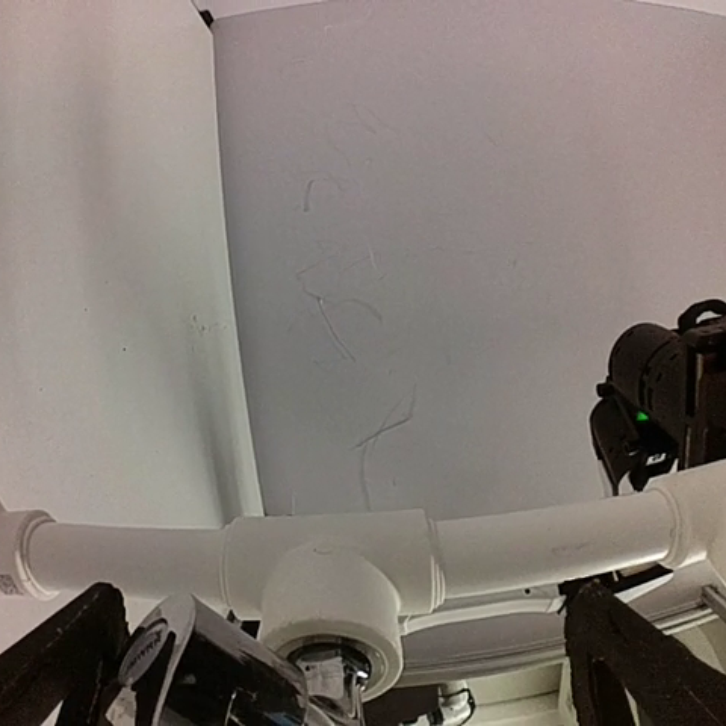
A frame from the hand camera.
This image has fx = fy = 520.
Prompt: Suppose the faucet located at (x=206, y=666) is to be moved into the tee located at (x=335, y=581)'s column of the photo. Is the needed shift toward the right?
Response: yes

Prompt: Which way in the image should the faucet located at (x=206, y=666) be dragged so it ends up nearer the tee located at (x=335, y=581), right or left?
Response: right

